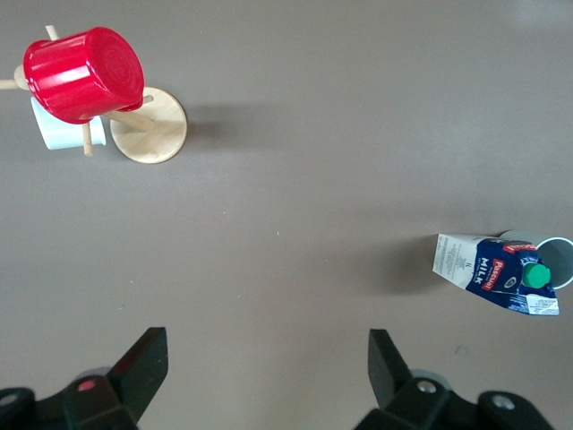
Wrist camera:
### Work out which of the cup at pixel x=557, y=257 and the milk at pixel x=498, y=273 is closer to the camera.
The milk.

### Can you tell how far pixel x=55, y=231 is from the camera? Roughly is fine.
About 60 cm.

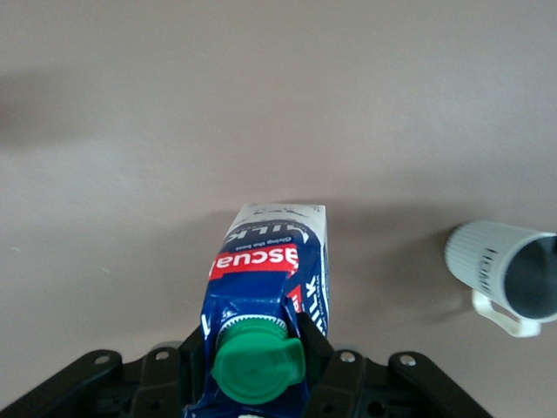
### Work out which of the milk at pixel x=271, y=288 and pixel x=73, y=60 is closer to the camera.
The milk at pixel x=271, y=288.

### Can you tell how far pixel x=391, y=126 is from the camera? Roughly is fine.
About 37 cm.

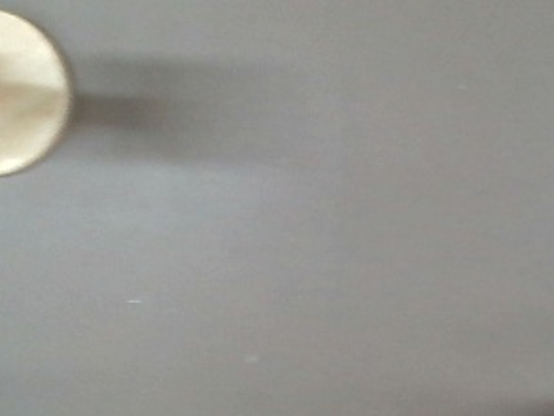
### Can you tell how far pixel x=155, y=27 is from the camera? Roughly is fine.
About 58 cm.

